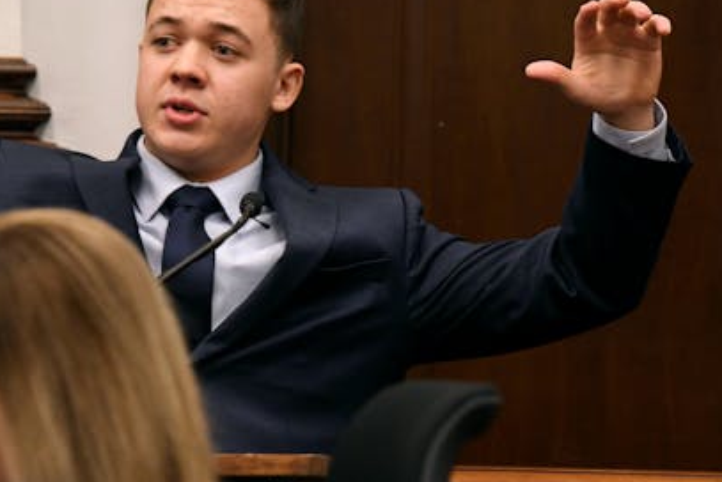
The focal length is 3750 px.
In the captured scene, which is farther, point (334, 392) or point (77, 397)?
point (334, 392)

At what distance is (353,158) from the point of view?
22.3 ft

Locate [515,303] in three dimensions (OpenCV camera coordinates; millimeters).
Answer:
(213, 87, 5206)

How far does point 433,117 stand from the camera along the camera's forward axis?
22.5 ft

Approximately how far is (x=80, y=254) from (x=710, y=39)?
14.8ft

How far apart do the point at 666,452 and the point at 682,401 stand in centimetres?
10

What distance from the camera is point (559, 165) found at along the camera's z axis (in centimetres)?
684

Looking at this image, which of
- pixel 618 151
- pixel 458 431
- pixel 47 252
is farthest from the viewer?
pixel 618 151

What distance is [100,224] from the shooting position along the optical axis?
2499mm

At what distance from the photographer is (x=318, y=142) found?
6.78 metres

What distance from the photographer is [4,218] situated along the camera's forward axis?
2.53m

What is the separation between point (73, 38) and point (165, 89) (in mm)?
1370

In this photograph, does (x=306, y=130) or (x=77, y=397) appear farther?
(x=306, y=130)

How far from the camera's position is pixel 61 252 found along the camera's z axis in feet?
7.90

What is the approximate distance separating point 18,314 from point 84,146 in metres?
4.19

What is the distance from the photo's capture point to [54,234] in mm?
2445

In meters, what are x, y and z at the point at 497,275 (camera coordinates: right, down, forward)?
(0.19, 0.05, 5.22)

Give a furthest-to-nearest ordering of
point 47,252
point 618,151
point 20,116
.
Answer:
1. point 20,116
2. point 618,151
3. point 47,252

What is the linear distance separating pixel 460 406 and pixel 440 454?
0.18 feet

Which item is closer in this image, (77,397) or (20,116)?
(77,397)

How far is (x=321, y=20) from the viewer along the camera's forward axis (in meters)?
6.80

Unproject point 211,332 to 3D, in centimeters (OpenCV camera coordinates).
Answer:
(-19, 12, 490)

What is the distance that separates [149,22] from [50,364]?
3.00 meters
